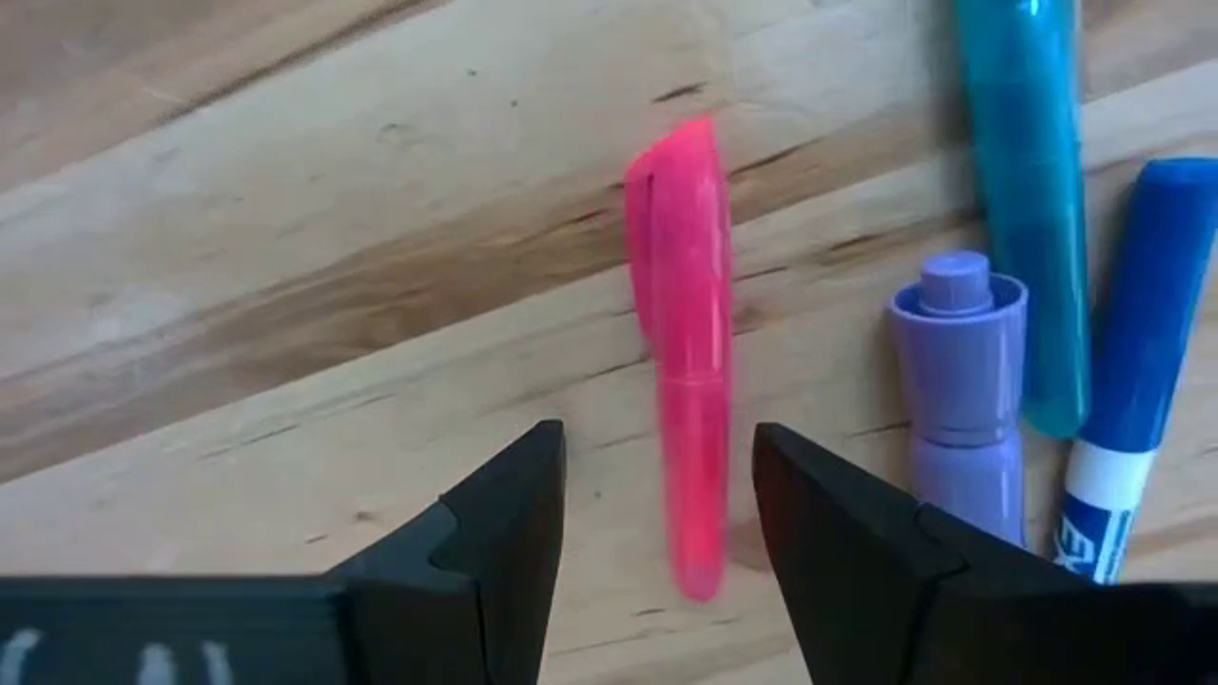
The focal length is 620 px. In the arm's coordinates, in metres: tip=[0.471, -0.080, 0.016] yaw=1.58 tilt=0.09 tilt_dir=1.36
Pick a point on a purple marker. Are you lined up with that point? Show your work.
Purple marker: at (954, 411)
Where the gripper would land: (671, 456)
Offset right in the image ~ 0.043 m
Offset up in the image ~ 0.013 m
Image right, in the arm's axes = (cos(yaw), sin(yaw)) = (cos(1.58), sin(1.58)) = (-0.009, 1.000)
Image up, in the arm's axes = (-sin(yaw), cos(yaw)) = (-1.000, -0.009)
Move = offset right * image right + offset up * image up = 0.043 * (-0.009, 1.000) + 0.013 * (-1.000, -0.009) = (-0.013, 0.043) m
Goal = tip + move = (0.471, -0.080) + (-0.013, 0.043) = (0.458, -0.037) m
Distance to move = sqrt((-0.013)**2 + 0.043**2) = 0.045 m
Lined up (within 0.02 m)? 0.045 >= 0.02, so no
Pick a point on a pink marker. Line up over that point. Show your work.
Pink marker: at (687, 343)
Where the gripper would land: (671, 456)
Offset right in the image ~ 0.001 m
Offset up in the image ~ 0.024 m
Image right, in the arm's axes = (cos(yaw), sin(yaw)) = (cos(1.58), sin(1.58)) = (-0.009, 1.000)
Image up, in the arm's axes = (-sin(yaw), cos(yaw)) = (-1.000, -0.009)
Move = offset right * image right + offset up * image up = 0.001 * (-0.009, 1.000) + 0.024 * (-1.000, -0.009) = (-0.024, 0.001) m
Goal = tip + move = (0.471, -0.080) + (-0.024, 0.001) = (0.447, -0.079) m
Distance to move = sqrt((-0.024)**2 + 0.001**2) = 0.024 m
Lined up already (within 0.02 m)? 0.024 >= 0.02, so no
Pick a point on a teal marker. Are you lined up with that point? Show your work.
Teal marker: at (1030, 191)
Where the gripper would land: (671, 456)
Offset right in the image ~ 0.049 m
Offset up in the image ~ 0.047 m
Image right, in the arm's axes = (cos(yaw), sin(yaw)) = (cos(1.58), sin(1.58)) = (-0.009, 1.000)
Image up, in the arm's axes = (-sin(yaw), cos(yaw)) = (-1.000, -0.009)
Move = offset right * image right + offset up * image up = 0.049 * (-0.009, 1.000) + 0.047 * (-1.000, -0.009) = (-0.047, 0.049) m
Goal = tip + move = (0.471, -0.080) + (-0.047, 0.049) = (0.424, -0.031) m
Distance to move = sqrt((-0.047)**2 + 0.049**2) = 0.068 m
Lined up (within 0.02 m)? 0.068 >= 0.02, so no
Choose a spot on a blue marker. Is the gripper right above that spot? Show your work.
Blue marker: at (1140, 343)
Where the gripper would land: (671, 456)
Offset right in the image ~ 0.072 m
Offset up in the image ~ 0.023 m
Image right, in the arm's axes = (cos(yaw), sin(yaw)) = (cos(1.58), sin(1.58)) = (-0.009, 1.000)
Image up, in the arm's axes = (-sin(yaw), cos(yaw)) = (-1.000, -0.009)
Move = offset right * image right + offset up * image up = 0.072 * (-0.009, 1.000) + 0.023 * (-1.000, -0.009) = (-0.024, 0.072) m
Goal = tip + move = (0.471, -0.080) + (-0.024, 0.072) = (0.447, -0.008) m
Distance to move = sqrt((-0.024)**2 + 0.072**2) = 0.076 m
Lined up (within 0.02 m)? 0.076 >= 0.02, so no
